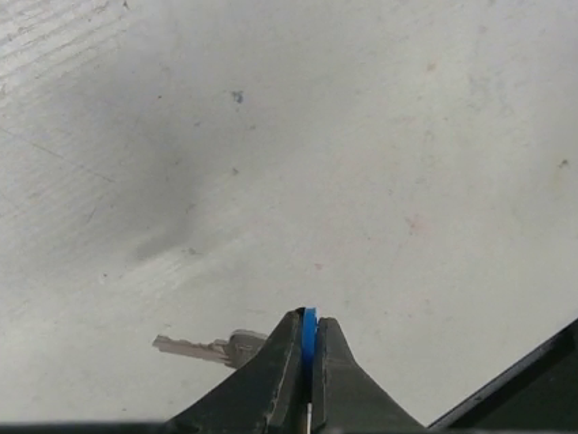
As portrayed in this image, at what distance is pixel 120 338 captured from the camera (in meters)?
0.24

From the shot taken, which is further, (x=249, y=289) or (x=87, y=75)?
(x=249, y=289)

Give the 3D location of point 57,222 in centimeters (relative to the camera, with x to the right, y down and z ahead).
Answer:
(-9.2, 0.3, 22.1)

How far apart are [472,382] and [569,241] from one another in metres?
0.10

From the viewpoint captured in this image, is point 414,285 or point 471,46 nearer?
point 471,46

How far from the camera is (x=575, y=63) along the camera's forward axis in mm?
284

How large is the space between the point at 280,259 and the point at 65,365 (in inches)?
4.16

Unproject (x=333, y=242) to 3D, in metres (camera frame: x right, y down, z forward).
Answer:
(0.022, 0.013, 0.263)

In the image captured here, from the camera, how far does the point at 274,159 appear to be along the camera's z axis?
0.24 metres

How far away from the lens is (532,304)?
31.6cm

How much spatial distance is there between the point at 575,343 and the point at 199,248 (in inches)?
10.38

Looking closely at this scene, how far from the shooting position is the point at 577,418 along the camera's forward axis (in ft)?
1.17

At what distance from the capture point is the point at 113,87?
217mm

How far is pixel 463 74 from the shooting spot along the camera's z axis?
0.866 feet

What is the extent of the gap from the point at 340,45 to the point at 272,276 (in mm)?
109

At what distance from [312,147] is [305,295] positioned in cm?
7.3

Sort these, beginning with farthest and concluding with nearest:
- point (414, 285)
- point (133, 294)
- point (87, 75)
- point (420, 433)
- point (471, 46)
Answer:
point (414, 285) → point (471, 46) → point (133, 294) → point (87, 75) → point (420, 433)

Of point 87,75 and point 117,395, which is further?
point 117,395

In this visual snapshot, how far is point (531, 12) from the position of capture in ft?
0.88

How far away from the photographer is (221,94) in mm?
230

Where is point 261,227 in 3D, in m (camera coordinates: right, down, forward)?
(-0.012, 0.005, 0.249)

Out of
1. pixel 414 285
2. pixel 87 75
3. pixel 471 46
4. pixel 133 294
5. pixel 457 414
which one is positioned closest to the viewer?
pixel 87 75

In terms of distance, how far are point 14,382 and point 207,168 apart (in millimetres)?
123
